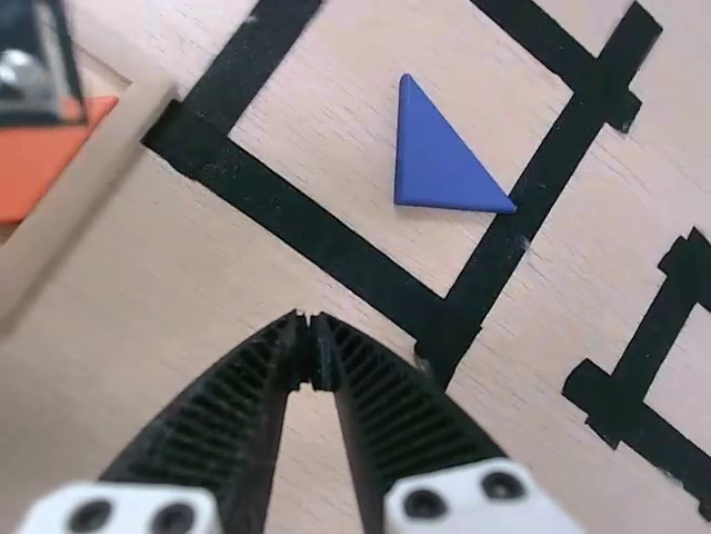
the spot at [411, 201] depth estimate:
19 centimeters
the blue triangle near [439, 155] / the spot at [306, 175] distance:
5 centimeters
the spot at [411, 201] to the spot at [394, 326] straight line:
5 centimeters
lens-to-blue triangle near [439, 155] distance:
19 centimeters
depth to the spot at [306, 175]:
18 centimeters
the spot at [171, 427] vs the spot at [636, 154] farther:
the spot at [636, 154]
